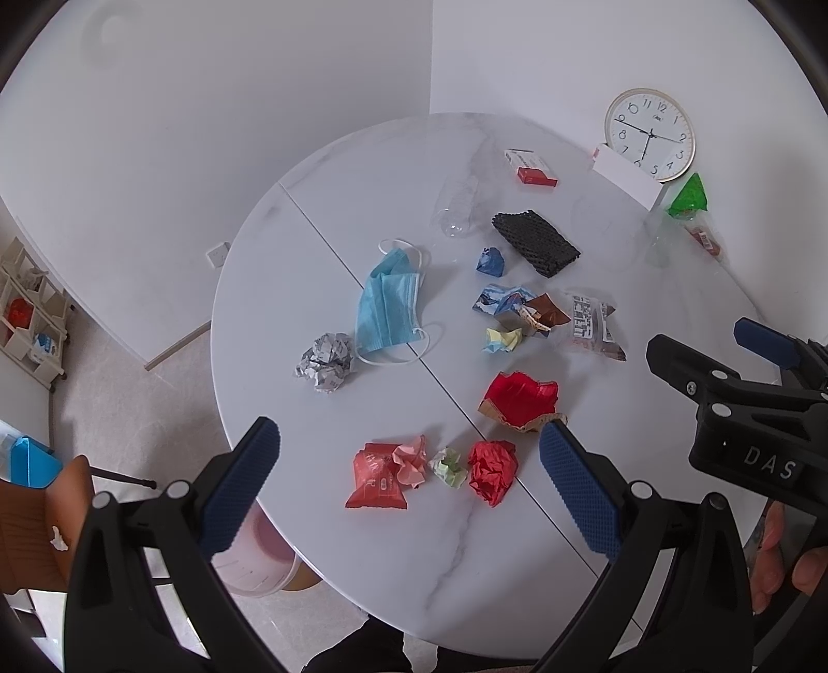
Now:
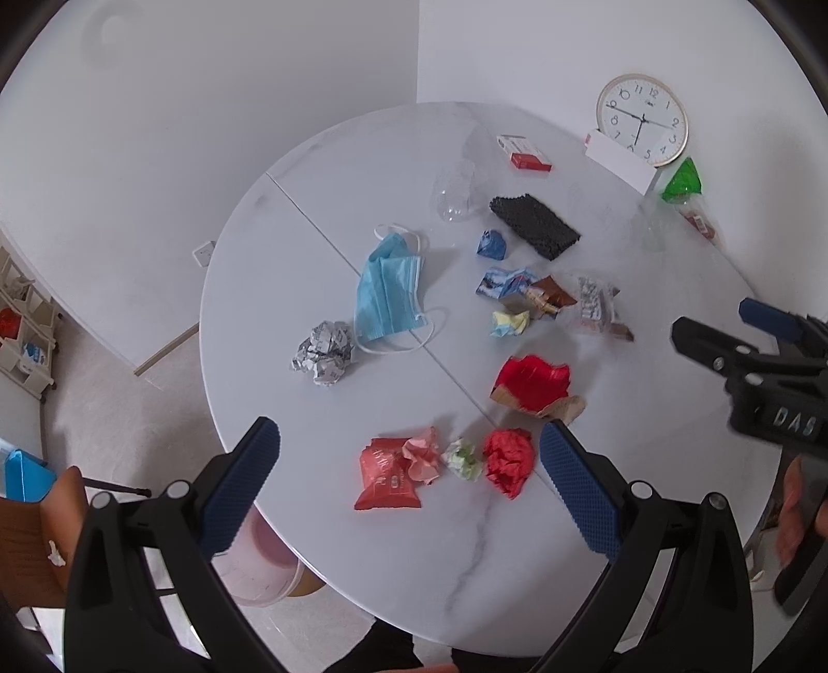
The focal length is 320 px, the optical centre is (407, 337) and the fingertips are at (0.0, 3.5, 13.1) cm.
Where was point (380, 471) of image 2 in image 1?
[371, 474]
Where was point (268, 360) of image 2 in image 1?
[273, 365]
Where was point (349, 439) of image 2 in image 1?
[344, 443]
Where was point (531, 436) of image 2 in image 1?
[516, 448]
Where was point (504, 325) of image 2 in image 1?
[496, 342]
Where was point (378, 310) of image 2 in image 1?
[377, 324]
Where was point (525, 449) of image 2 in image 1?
[506, 460]
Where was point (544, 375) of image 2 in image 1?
[532, 391]
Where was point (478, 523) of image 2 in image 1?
[460, 528]
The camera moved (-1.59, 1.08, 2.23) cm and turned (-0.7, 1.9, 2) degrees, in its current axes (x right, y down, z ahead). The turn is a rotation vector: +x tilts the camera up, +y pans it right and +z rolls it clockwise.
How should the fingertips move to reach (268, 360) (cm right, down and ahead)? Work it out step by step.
Same point in image 1: (273, 365)
Lens distortion: small
Without the rotation = (273, 365) rotated by (0.7, -1.9, -2) degrees = (262, 366)
Disparity in x = 262 - 268 = -6 px, too small to triangulate
Depth ~ 34.5 cm
Right of the camera ~ -16.2 cm
Down from the camera ~ 2.7 cm
Offset = (right, down, depth) - fingertips = (-16.2, 2.7, 34.5) - (0.0, 3.5, 13.1) = (-16.2, -0.8, 21.4) cm
Between the fingers? no
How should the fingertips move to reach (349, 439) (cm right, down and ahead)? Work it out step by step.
Same point in image 1: (344, 443)
Lens distortion: small
Without the rotation = (344, 443) rotated by (0.7, -1.9, -2) degrees = (337, 442)
Disparity in x = 337 - 349 = -12 px
Pixels from centre = 337 - 407 = -70 px
Depth = (focal length * move right - pixels from centre * move ahead) / disparity = (320 * (-1.59) - (-70) * 2.23) / (-12) = (-508.8 - (-156.1)) / (-12) = -352.7 / (-12) = 29.4 cm
Right of the camera ~ -5.7 cm
Down from the camera ~ 9.9 cm
Offset = (right, down, depth) - fingertips = (-5.7, 9.9, 29.4) - (0.0, 3.5, 13.1) = (-5.7, 6.4, 16.3) cm
Between the fingers? no
